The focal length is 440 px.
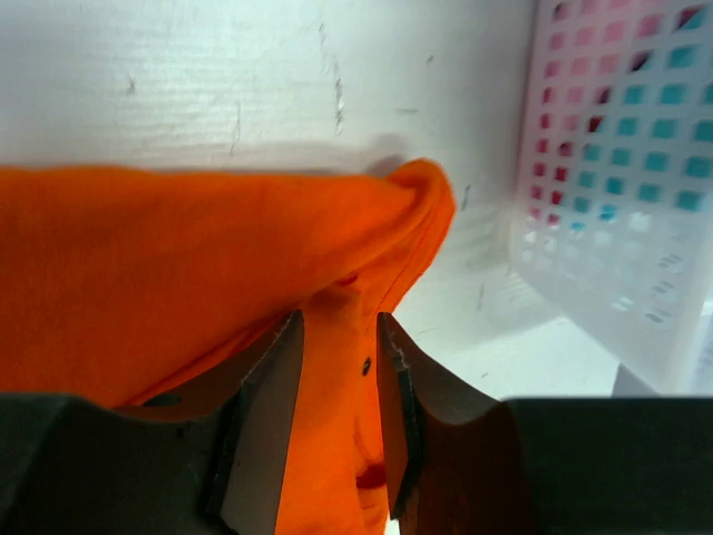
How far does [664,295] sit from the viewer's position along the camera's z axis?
14.5 cm

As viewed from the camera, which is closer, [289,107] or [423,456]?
[423,456]

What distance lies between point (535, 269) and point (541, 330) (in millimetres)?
92

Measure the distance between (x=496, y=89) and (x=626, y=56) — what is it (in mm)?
56

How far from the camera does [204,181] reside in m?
0.127

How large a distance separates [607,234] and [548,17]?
0.096 m

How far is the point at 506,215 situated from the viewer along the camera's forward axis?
0.226 m

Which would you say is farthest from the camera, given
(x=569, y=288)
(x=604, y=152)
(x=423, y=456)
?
(x=569, y=288)

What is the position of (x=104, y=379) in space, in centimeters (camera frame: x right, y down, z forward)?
(-7.4, 3.1, 12.7)

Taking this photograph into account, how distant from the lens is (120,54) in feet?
0.387

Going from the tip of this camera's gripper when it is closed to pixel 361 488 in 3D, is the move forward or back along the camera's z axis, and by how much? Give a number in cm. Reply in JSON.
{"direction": "forward", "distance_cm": 5.4}

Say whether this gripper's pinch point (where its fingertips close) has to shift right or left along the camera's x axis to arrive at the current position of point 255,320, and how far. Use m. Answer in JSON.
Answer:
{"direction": "left", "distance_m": 0.027}

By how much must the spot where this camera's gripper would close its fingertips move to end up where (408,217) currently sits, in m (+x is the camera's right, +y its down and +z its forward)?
(0.025, -0.037, 0.008)

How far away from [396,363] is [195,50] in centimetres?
10.7

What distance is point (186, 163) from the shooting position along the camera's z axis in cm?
13.6

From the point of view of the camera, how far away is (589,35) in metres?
0.162

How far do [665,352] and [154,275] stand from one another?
16.7 centimetres

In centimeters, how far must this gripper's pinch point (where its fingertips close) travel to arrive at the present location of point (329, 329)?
1.2

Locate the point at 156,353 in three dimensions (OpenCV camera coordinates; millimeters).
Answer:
(-61, 24, 133)

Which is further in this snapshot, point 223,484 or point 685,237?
point 685,237

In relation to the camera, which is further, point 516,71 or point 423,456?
point 516,71

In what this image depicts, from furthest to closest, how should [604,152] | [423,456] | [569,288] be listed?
1. [569,288]
2. [604,152]
3. [423,456]

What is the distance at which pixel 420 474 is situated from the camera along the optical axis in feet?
0.210

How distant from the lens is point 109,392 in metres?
0.129

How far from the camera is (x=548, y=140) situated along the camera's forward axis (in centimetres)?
18.7

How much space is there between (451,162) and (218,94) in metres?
0.105

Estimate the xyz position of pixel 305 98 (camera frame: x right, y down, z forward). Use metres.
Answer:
(-0.018, -0.061, 0.150)
